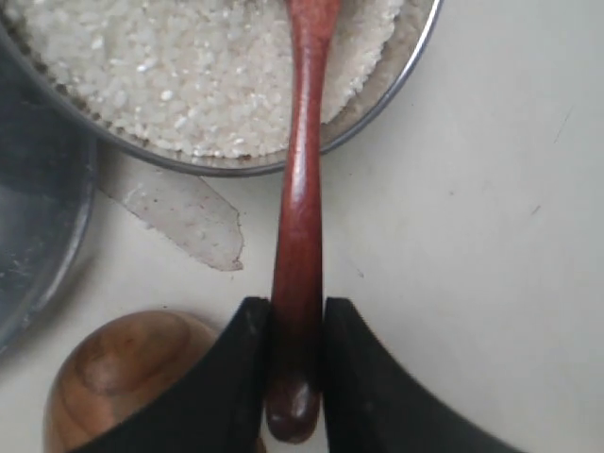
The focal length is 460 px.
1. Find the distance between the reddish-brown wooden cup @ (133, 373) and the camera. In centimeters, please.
16.0 centimeters
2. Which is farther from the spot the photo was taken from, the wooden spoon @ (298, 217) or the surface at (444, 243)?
the surface at (444, 243)
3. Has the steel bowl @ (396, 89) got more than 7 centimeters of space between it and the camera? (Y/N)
Y
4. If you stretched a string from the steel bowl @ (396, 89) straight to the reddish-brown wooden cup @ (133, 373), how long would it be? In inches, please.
5.2 inches
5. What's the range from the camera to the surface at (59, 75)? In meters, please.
0.122 meters
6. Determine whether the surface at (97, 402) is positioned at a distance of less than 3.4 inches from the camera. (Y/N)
N
